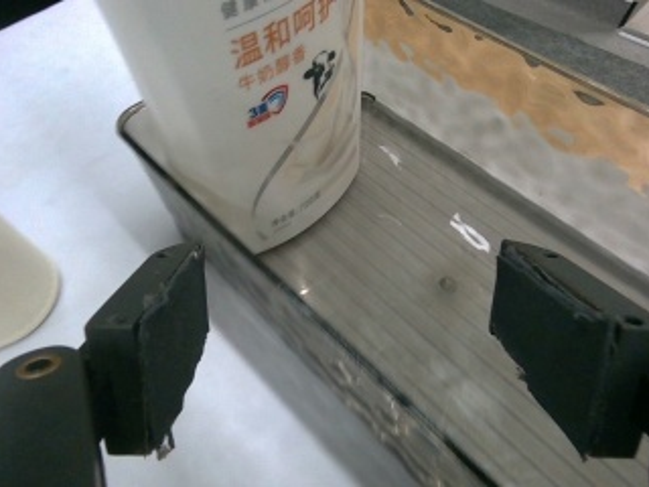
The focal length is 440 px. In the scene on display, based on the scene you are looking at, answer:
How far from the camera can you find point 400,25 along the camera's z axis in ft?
0.773

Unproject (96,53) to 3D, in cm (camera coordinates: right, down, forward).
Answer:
(-17.3, -14.4, 32.8)

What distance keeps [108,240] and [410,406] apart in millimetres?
193

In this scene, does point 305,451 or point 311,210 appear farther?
point 311,210

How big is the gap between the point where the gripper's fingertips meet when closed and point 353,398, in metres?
0.072

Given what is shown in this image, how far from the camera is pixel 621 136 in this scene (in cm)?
18.3

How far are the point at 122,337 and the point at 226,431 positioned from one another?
13.9 cm

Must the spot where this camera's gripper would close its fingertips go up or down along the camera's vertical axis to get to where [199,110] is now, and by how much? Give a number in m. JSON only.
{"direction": "up", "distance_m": 0.050}

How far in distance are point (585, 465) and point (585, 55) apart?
4.668 ft

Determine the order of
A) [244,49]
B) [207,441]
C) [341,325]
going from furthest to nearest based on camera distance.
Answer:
[341,325] > [207,441] > [244,49]

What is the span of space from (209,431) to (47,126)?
0.232 m

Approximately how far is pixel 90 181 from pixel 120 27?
0.531ft

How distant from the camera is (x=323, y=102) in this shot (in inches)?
6.80

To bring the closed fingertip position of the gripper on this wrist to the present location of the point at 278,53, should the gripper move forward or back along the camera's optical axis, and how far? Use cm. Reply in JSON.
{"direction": "forward", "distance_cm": 2.9}

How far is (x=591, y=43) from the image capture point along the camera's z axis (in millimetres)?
1302

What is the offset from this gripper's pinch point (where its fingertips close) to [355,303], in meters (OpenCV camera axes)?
(0.010, 0.023, 0.102)

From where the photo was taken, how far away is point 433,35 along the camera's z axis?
22.3cm

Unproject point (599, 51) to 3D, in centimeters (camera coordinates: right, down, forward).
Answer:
(78.8, -55.1, 128.0)

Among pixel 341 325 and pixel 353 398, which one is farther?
pixel 341 325

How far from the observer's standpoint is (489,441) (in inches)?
7.12

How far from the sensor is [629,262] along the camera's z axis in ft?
0.720

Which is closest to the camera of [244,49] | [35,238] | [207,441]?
[244,49]

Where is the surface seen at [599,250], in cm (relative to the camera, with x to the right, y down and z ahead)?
(13.8, 0.4, 22.4)

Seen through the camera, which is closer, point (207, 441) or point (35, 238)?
point (207, 441)

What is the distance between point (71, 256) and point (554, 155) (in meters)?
0.253

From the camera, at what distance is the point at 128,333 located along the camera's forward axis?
6.5 centimetres

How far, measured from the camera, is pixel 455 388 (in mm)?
192
